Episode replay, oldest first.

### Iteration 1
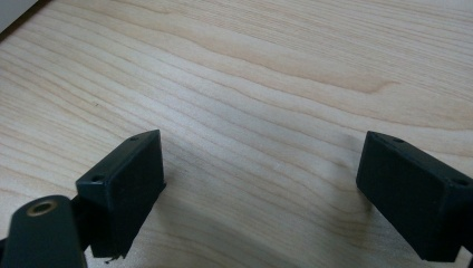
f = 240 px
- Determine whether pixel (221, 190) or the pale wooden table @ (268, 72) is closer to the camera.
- Pixel (221, 190).
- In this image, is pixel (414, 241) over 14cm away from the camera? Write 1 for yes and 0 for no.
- 0
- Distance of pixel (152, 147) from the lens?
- Approximately 8.2cm.

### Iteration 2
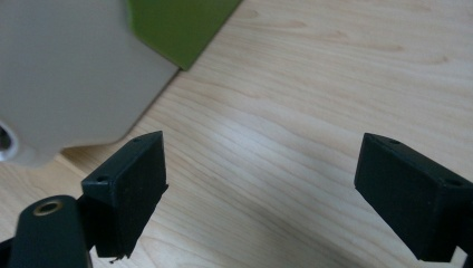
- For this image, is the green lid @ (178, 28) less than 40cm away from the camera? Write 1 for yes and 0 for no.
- 1

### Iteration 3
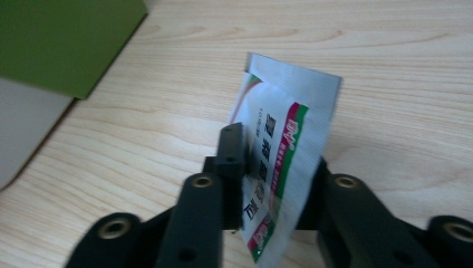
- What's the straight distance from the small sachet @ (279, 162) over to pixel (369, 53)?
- Approximately 12.9cm.

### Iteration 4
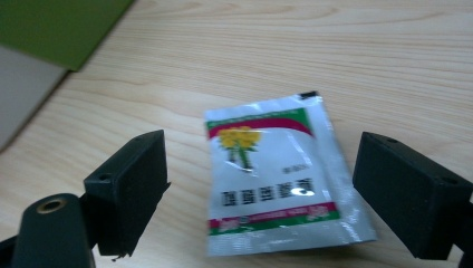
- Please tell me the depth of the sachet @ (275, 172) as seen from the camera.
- Approximately 12.0cm.

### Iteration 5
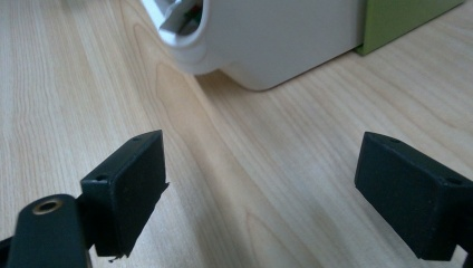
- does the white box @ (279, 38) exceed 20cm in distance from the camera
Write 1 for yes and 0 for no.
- 0
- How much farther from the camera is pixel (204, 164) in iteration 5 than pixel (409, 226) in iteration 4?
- 6.3cm.
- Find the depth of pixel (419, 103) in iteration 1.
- Approximately 11.8cm.

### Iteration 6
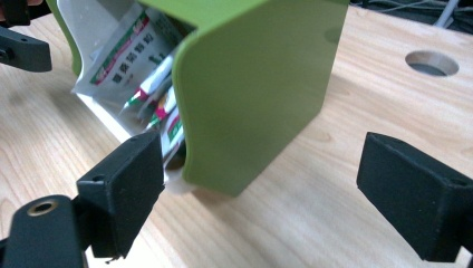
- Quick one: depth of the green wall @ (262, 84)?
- Approximately 12.5cm.
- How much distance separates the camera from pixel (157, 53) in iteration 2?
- Approximately 18.2cm.
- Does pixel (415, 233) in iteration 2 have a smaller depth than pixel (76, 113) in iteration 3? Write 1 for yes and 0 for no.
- 1
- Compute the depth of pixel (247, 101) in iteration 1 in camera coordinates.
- Approximately 11.9cm.
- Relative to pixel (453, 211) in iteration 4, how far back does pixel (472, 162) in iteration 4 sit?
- Approximately 4.9cm.
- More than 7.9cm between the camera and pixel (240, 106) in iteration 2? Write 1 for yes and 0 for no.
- 1
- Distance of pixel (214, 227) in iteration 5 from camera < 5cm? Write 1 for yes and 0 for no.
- 0
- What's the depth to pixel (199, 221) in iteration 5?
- Approximately 11.9cm.
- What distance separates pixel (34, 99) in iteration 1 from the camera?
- Approximately 12.0cm.
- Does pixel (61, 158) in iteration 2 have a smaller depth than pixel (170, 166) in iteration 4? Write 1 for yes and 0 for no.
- 0
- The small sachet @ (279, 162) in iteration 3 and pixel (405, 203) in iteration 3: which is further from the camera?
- Pixel (405, 203) in iteration 3.
